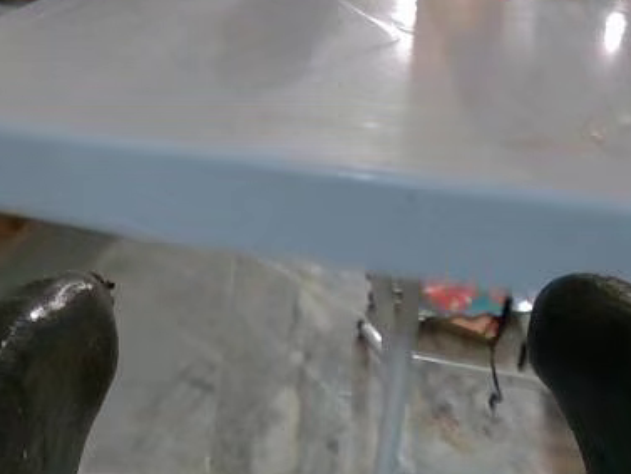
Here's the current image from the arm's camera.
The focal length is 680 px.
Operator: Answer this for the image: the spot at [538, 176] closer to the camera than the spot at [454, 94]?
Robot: Yes.
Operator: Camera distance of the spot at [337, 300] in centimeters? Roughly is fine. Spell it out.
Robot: One hundred twenty-nine centimetres.
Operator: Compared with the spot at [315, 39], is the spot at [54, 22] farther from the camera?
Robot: Yes.
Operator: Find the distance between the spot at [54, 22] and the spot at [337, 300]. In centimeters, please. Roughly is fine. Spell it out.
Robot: Ninety-five centimetres.
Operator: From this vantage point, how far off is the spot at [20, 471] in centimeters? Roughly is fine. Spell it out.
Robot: Seven centimetres.
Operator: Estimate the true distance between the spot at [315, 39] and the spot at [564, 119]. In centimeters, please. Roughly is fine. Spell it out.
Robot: Fourteen centimetres.
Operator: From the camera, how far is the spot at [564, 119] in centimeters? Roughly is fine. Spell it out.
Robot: Twenty-five centimetres.
